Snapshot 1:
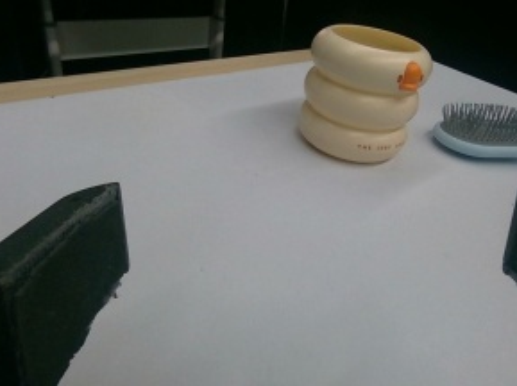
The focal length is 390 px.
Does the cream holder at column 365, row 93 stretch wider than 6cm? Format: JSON {"answer": true}
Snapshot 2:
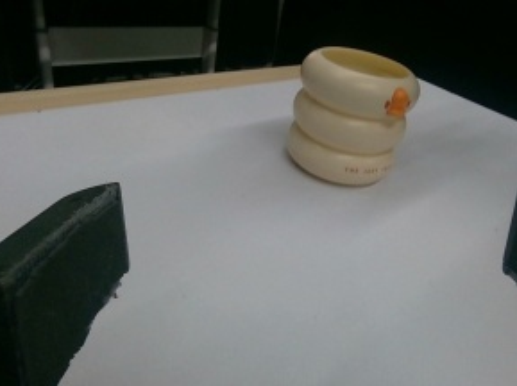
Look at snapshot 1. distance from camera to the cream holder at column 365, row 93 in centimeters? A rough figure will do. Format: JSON {"answer_cm": 31}
